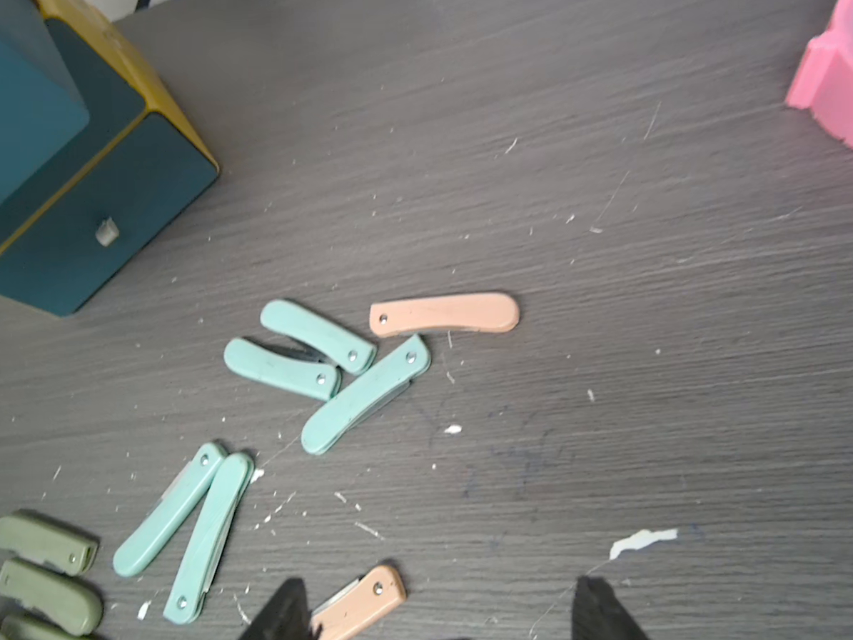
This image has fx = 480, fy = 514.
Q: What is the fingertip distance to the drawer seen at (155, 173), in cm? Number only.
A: 41.0
